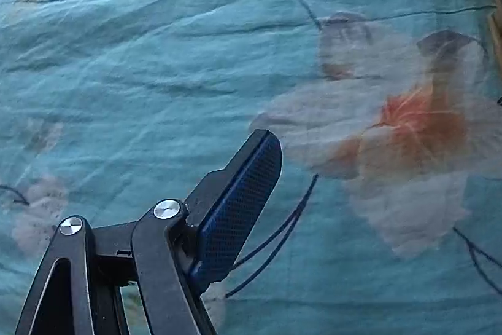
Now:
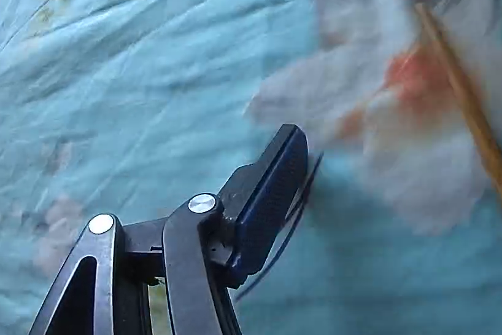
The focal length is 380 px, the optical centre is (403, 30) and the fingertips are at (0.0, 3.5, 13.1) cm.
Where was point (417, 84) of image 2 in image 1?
[408, 124]
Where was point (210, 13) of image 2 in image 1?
[219, 22]
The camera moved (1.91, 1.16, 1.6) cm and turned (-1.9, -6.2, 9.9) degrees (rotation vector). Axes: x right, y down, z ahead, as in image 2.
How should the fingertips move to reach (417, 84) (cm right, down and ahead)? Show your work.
Match in image 1: (408, 124)
Lens distortion: small
With the camera's turn undone = (408, 124) rotated by (1.9, 6.2, -9.9) degrees = (464, 106)
Parallax in x = 464 - 417 = 47 px
Pixels from centre = 464 - 403 = 61 px
Depth = (focal length · move right - pixels from centre · move ahead) / parallax = (380 · 1.91 - 61 · 1.6) / 47 = (725.8 - 97.6) / 47 = 628.2 / 47 = 13.4 cm
Right of the camera = (x - centre x) · depth / focal length = (417 - 403) · 13.4 / 380 = 0.5 cm
Down from the camera = (y - centre y) · depth / focal length = (84 - 30) · 13.4 / 380 = 1.9 cm
Offset = (right, down, depth) - fingertips = (0.5, 1.9, 13.4) - (0.0, 3.5, 13.1) = (0.5, -1.6, 0.3) cm
Is that point where the fingertips would close? maybe
